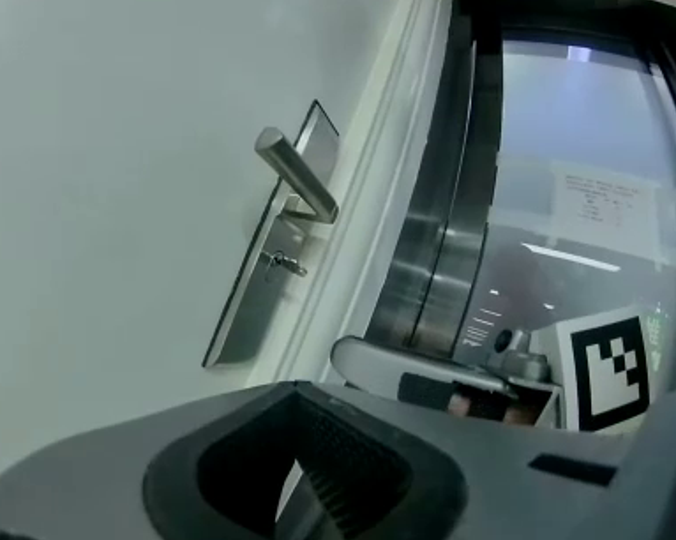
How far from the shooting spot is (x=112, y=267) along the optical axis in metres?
0.147

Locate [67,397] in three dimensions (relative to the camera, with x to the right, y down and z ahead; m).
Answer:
(-0.197, 0.103, 0.128)

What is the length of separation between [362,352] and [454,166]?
2.170 feet

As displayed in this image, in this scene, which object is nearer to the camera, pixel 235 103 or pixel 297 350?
pixel 235 103

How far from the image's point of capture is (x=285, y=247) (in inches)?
11.83

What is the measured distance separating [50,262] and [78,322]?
0.159 ft

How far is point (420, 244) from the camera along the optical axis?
0.640 m

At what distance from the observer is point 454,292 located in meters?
0.667

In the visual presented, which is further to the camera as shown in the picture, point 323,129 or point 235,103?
point 323,129

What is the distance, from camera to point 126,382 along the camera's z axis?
0.564 ft

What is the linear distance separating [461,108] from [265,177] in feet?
2.386

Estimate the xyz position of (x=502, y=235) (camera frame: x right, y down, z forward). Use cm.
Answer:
(43.5, -8.6, 66.8)

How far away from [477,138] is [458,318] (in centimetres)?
53.8

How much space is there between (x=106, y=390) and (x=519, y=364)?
29.3 cm

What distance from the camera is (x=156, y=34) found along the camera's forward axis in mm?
121

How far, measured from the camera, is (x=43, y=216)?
3.89 inches

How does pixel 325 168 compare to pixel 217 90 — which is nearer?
pixel 217 90

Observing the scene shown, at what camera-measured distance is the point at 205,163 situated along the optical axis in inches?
7.62

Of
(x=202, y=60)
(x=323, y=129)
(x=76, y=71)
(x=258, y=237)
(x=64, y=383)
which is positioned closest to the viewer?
(x=76, y=71)

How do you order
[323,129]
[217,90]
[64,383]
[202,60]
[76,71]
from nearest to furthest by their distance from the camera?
[76,71] → [64,383] → [202,60] → [217,90] → [323,129]

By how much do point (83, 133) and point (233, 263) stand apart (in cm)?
17.3

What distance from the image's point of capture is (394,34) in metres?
0.405

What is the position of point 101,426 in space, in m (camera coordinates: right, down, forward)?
(-0.193, 0.139, 0.154)
